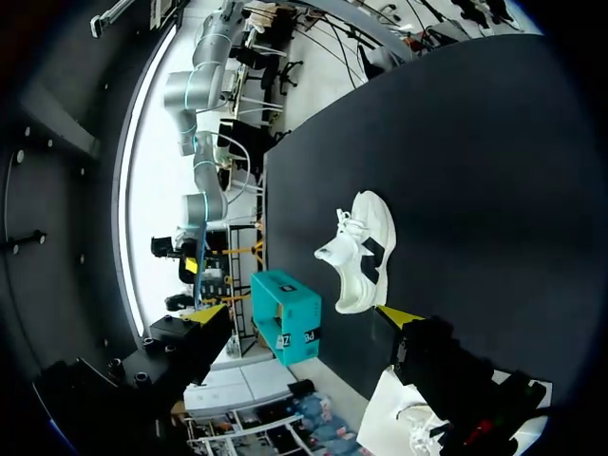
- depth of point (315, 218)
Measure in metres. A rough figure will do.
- The camera is 0.72 m from point (315, 218).
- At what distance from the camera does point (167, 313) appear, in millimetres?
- About 2847 mm.
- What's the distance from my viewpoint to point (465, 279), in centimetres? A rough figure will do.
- Looks like 27 cm.
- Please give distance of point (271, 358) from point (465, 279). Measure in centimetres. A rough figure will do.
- About 383 cm, straight-line.
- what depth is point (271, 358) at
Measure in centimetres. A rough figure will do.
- About 322 cm from the camera.
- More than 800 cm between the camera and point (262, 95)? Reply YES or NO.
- NO
